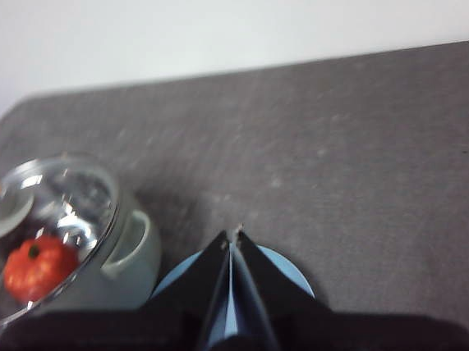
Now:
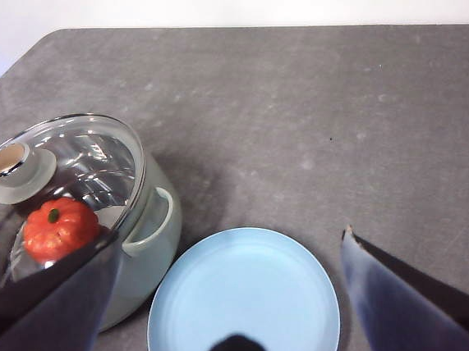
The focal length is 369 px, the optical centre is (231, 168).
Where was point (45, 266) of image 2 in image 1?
[26, 304]
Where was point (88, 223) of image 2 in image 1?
[67, 257]
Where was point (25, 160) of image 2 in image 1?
[2, 198]
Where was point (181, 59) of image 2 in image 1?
[151, 106]
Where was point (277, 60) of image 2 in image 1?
[239, 97]
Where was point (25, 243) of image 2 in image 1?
[7, 282]
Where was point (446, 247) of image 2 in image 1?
[410, 238]
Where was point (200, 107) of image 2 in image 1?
[172, 146]
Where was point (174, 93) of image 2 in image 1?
[146, 137]
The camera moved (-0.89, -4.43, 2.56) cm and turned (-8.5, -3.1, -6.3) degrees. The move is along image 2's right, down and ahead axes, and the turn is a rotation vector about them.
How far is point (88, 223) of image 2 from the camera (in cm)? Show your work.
Same point in image 1: (67, 257)
Lens distortion: small
Without the rotation = (67, 257) rotated by (8.5, 3.1, 6.3) degrees = (88, 183)
Shift in y = 183 - 223 = -40 px
Pixels from centre = 183 - 168 = 15 px
Depth = (focal length * move down - pixels from centre * move ahead) / shift = (369 * (-4.43) - 15 * 2.56) / (-40) = (-1634.67 - 38.4) / (-40) = -1673.07 / (-40) = 41.8 cm
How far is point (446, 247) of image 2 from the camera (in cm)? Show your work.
Same point in image 1: (410, 238)
Lens distortion: small
Without the rotation = (410, 238) rotated by (8.5, 3.1, 6.3) degrees = (425, 204)
Shift in y = 204 - 247 = -43 px
Pixels from centre = 204 - 168 = 36 px
Depth = (focal length * move down - pixels from centre * move ahead) / shift = (369 * (-4.43) - 36 * 2.56) / (-43) = (-1634.67 - 92.16) / (-43) = -1726.83 / (-43) = 40.2 cm
